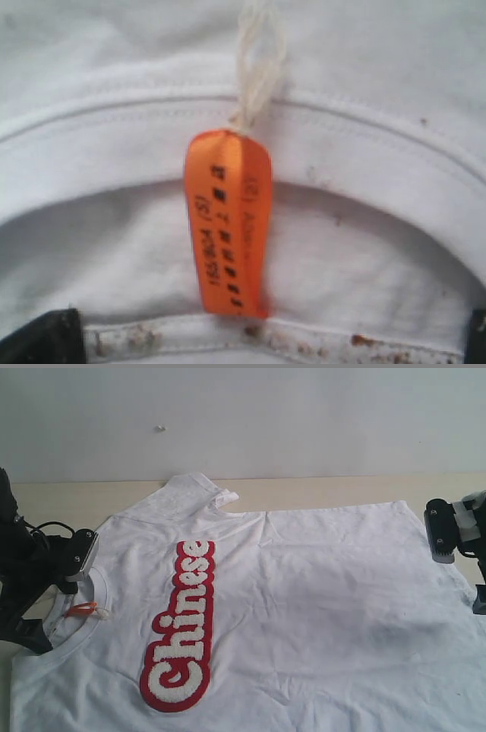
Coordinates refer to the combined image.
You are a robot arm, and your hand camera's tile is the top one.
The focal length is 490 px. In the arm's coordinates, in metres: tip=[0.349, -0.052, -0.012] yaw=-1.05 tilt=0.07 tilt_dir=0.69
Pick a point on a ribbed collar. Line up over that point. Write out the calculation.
Ribbed collar: pixel (284, 361)
Going straight down, the gripper lands at: (279, 344)
Offset right in the picture ≈ 0.001 m
Offset up in the picture ≈ -0.005 m
Picture right, in the arm's axes = (cos(yaw), sin(yaw)) = (cos(-1.05), sin(-1.05)) = (0.498, -0.867)
Picture up, in the arm's axes = (-sin(yaw), cos(yaw)) = (0.867, 0.498)
Move = offset right * picture right + offset up * picture up = 0.001 * (0.498, -0.867) + (-0.005) * (0.867, 0.498) = (-0.004, -0.003) m
Goal = tip + move = (0.349, -0.052) + (-0.004, -0.003) = (0.345, -0.055) m
Length of the move = sqrt((-0.004)^2 + (-0.003)^2) = 0.005 m
Lined up before the move (within 0.02 m)? 0.005 < 0.02, so yes
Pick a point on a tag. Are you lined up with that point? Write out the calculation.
Tag: pixel (230, 223)
Going straight down, the gripper lands at: (279, 344)
Offset right in the picture ≈ -0.009 m
Offset up in the picture ≈ 0.036 m
Picture right, in the arm's axes = (cos(yaw), sin(yaw)) = (cos(-1.05), sin(-1.05)) = (0.498, -0.867)
Picture up, in the arm's axes = (-sin(yaw), cos(yaw)) = (0.867, 0.498)
Move = offset right * picture right + offset up * picture up = -0.009 * (0.498, -0.867) + 0.036 * (0.867, 0.498) = (0.027, 0.026) m
Goal = tip + move = (0.349, -0.052) + (0.027, 0.026) = (0.376, -0.026) m
Length of the move = sqrt(0.027^2 + 0.026^2) = 0.037 m
Lined up (within 0.02 m)? 0.037 >= 0.02, so no
